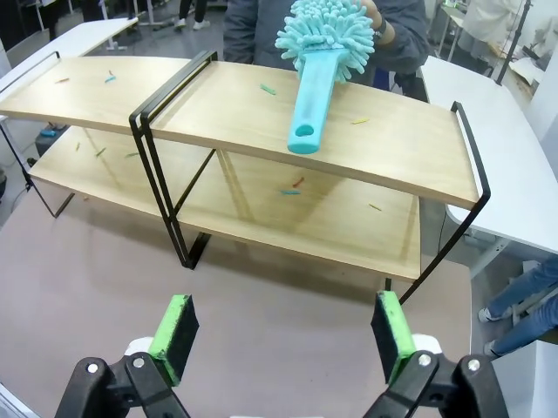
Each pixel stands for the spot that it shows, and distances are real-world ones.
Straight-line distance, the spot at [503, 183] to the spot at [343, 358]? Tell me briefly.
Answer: My estimate is 0.778 m.
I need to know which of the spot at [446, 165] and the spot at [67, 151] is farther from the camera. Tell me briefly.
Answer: The spot at [67, 151] is the farther one.
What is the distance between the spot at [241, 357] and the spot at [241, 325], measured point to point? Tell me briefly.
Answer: Somewhere around 0.062 m.
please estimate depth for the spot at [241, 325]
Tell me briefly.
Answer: Around 0.551 m.
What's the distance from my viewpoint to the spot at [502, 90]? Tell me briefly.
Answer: Around 1.314 m.
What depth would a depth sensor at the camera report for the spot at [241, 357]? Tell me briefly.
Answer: The camera is 0.513 m from the spot at [241, 357].
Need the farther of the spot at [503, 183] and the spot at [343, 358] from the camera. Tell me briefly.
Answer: I think the spot at [503, 183].
